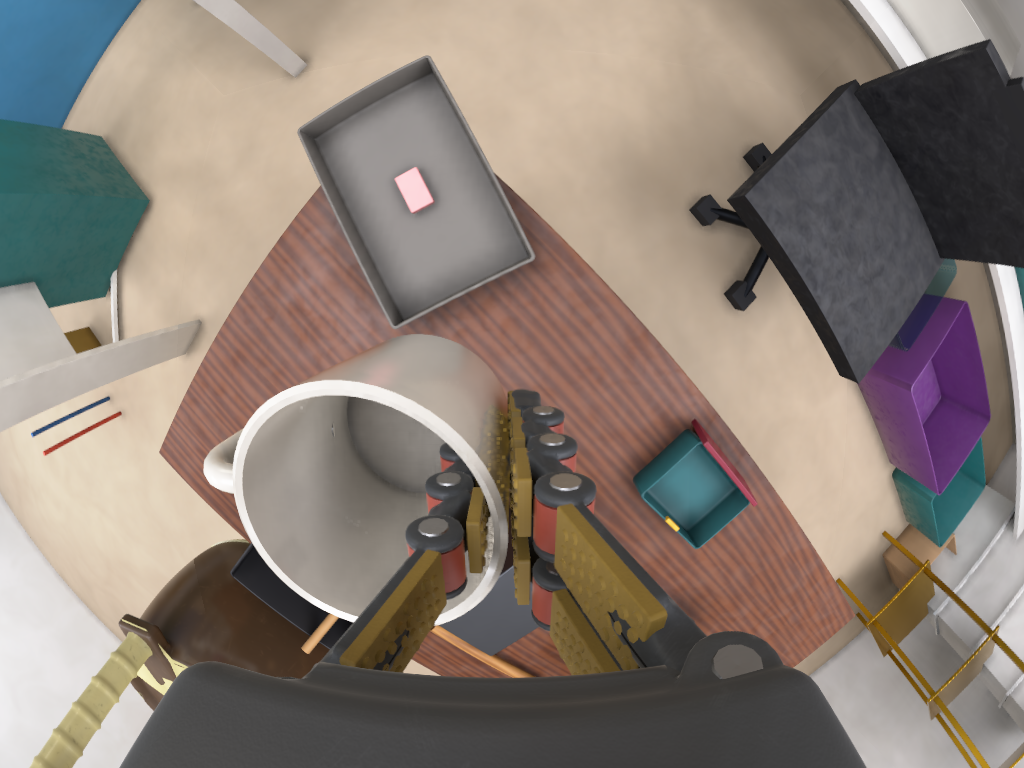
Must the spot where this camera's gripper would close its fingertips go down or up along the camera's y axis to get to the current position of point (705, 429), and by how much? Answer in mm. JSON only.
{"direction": "down", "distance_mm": 36}

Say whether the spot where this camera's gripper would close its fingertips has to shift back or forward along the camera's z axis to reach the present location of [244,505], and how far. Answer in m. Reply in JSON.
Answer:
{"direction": "back", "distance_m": 0.050}

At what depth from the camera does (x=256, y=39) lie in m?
0.75

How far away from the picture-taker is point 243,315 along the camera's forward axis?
1.668ft

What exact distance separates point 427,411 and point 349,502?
0.10 m

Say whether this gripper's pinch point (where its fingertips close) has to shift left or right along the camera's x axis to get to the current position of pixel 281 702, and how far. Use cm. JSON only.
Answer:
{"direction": "left", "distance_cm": 2.4}

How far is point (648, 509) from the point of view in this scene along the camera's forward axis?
594 mm

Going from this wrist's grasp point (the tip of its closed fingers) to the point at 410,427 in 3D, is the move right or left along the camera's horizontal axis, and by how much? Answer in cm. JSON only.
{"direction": "left", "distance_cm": 4.5}

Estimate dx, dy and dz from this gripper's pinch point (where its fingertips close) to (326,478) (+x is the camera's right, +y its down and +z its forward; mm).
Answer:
(-78, 13, 6)

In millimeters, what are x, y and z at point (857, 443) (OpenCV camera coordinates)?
(1499, 258, 1417)

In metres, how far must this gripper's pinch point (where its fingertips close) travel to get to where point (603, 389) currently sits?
0.40

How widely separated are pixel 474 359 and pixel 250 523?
0.11 metres

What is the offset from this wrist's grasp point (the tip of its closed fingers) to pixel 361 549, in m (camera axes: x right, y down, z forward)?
(-0.058, 0.040, -0.007)

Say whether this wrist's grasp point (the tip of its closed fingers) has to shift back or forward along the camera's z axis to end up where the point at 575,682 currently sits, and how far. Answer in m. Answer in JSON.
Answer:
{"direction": "back", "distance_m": 0.119}

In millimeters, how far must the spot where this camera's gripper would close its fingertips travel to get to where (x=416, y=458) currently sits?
60

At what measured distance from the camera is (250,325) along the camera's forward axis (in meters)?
0.51

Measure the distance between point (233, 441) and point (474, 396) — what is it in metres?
0.11

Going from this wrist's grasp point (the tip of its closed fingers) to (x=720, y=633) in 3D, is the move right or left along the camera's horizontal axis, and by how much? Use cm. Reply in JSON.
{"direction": "right", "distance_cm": 3.5}

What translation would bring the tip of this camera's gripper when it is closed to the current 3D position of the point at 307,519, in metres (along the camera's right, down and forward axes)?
(-0.077, 0.025, -0.017)

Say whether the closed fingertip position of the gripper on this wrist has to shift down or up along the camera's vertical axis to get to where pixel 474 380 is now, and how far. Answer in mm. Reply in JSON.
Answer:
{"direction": "up", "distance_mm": 30}
